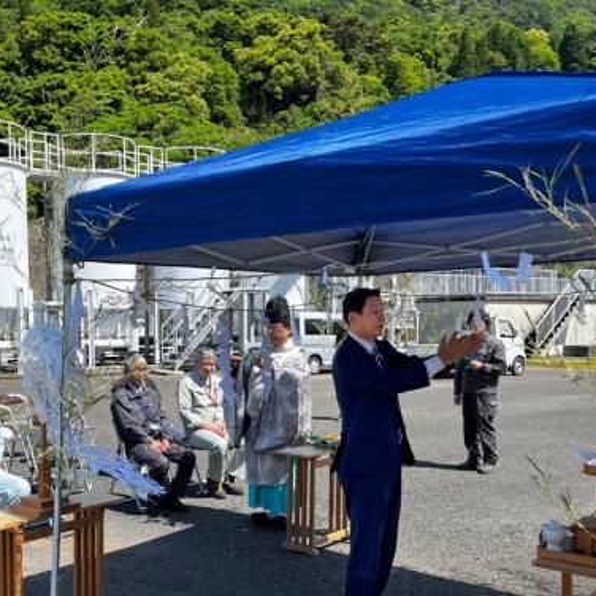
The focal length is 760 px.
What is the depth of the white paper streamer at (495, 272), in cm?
309.4
